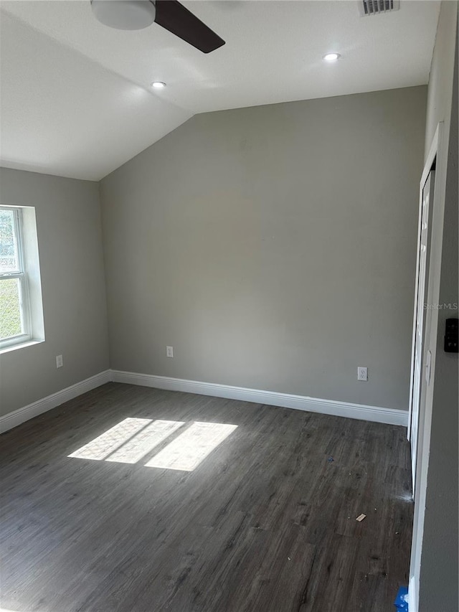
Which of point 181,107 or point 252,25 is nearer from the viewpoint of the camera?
point 252,25

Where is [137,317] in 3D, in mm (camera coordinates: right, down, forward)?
(-947, 118, 4629)

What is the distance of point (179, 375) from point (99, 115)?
2.45 m

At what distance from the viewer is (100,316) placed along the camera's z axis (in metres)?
4.69

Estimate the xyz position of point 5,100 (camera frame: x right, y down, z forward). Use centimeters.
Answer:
(-136, -124, 273)

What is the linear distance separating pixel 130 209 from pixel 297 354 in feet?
7.08

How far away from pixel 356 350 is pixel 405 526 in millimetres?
1555

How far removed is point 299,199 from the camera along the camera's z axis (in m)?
3.75

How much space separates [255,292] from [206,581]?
2.43 meters

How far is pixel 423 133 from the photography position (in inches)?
130

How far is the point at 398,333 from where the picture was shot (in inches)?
140

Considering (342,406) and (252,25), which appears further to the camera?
(342,406)

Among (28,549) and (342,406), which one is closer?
(28,549)

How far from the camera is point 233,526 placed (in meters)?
2.45

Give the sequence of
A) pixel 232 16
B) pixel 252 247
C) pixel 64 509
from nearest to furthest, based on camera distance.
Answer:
1. pixel 232 16
2. pixel 64 509
3. pixel 252 247

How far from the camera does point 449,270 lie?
1.47 m

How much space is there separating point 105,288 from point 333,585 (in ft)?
11.6

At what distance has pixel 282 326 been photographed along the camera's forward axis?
156 inches

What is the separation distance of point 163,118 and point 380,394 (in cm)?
295

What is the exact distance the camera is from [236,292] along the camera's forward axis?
4.11 m

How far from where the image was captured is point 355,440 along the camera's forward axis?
3422 millimetres

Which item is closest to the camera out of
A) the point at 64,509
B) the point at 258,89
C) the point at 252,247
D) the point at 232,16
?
the point at 232,16

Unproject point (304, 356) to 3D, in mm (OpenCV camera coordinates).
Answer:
(653, 444, 3926)
